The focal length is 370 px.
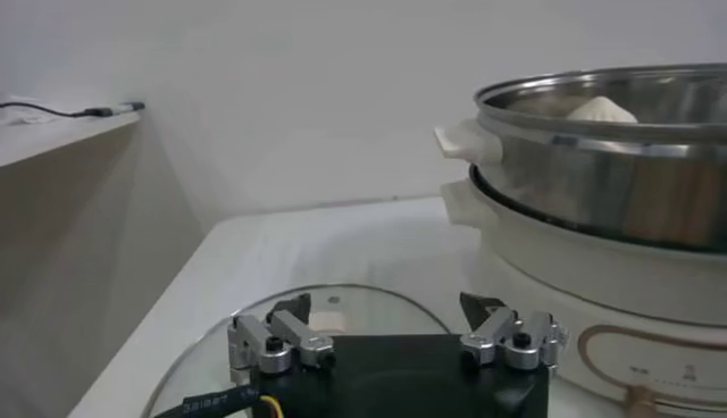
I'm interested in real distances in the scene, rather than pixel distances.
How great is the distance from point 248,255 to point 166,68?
1.095 ft

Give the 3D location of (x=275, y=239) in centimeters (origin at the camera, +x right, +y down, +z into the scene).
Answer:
(-14.7, 4.2, 59.9)

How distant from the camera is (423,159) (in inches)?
26.24

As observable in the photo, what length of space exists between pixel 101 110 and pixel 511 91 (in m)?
0.586

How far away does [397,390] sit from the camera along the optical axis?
0.447 ft

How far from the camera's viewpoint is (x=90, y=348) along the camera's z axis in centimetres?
83.6

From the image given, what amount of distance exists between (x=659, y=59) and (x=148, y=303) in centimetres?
105.4

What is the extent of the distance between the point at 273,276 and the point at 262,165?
0.244m

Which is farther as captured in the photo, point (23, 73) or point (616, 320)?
point (23, 73)

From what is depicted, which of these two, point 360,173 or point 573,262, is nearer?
point 573,262

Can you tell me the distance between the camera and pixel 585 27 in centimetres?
57.8

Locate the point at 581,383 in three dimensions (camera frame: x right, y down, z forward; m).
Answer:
(0.168, 0.134, 0.290)

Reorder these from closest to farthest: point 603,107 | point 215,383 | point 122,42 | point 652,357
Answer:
point 652,357 → point 215,383 → point 603,107 → point 122,42

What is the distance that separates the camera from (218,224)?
678mm

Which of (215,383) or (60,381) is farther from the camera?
(60,381)

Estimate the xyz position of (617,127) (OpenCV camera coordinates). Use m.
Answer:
(0.141, -0.048, 0.208)

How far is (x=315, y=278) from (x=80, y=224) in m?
0.535

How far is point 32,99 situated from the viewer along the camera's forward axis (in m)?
0.621

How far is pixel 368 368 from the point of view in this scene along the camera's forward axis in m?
0.149

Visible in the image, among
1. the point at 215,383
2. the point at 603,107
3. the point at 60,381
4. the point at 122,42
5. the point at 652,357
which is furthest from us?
the point at 60,381

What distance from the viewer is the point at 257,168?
670mm

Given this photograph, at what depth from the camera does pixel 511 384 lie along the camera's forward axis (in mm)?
138

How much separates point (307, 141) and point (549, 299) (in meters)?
0.478
